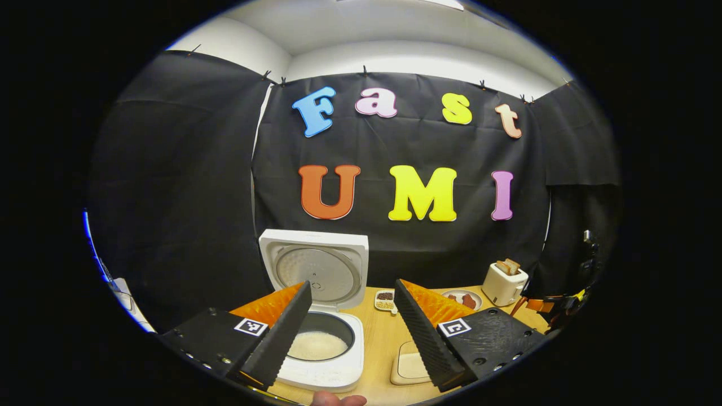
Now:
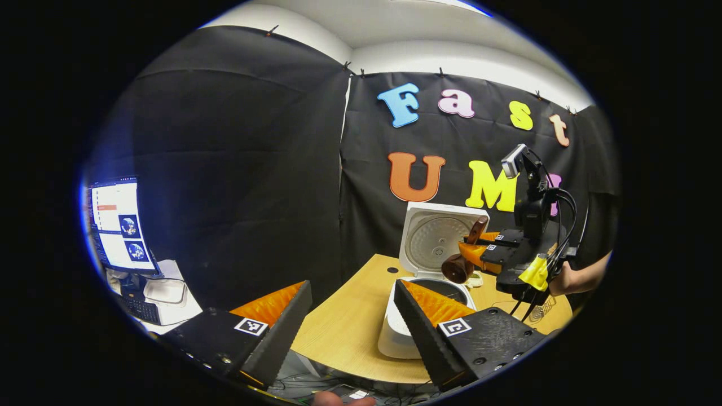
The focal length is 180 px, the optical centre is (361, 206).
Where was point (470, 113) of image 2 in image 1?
[392, 111]
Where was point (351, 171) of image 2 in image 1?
[262, 189]
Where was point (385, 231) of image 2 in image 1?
hidden
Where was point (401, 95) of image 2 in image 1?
[316, 100]
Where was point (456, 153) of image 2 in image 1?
[374, 159]
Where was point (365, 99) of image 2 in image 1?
[280, 110]
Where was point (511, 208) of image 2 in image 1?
[449, 217]
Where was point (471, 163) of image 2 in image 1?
[393, 169]
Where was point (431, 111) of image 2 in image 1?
[347, 115]
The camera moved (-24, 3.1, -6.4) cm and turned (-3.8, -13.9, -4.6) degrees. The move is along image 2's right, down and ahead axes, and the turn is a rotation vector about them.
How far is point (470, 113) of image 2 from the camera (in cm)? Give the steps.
Same point in image 1: (392, 111)
Lens distortion: too large to triangulate
Estimated depth ≈ 77.5 cm
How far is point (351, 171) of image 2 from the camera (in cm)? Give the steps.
Same point in image 1: (262, 189)
Lens distortion: too large to triangulate
Estimated depth ≈ 103.6 cm
